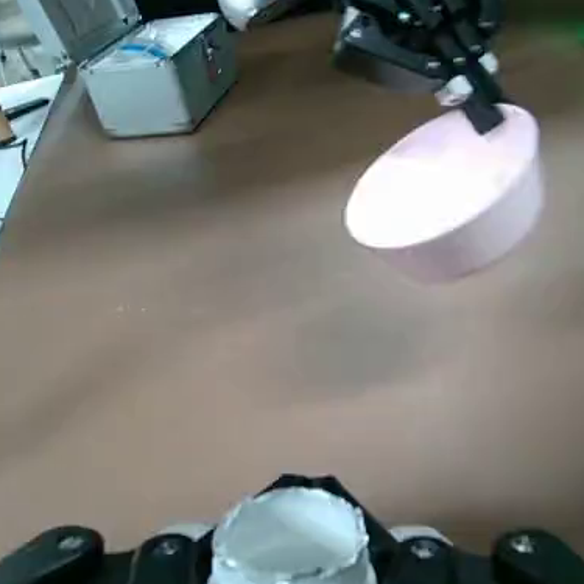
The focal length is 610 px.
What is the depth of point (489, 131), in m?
0.37
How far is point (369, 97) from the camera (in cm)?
97.0
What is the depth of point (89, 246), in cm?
73.6
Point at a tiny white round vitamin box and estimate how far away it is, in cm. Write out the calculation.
Position in the image: (287, 564)
Edge pixels: (209, 576), (376, 576)
Size in pixels = 376 - 209 = 167 px
True size: about 2.8 cm
Depth = focal length * true size / size in pixels = 610 * 2.8 / 167 = 10.2 cm
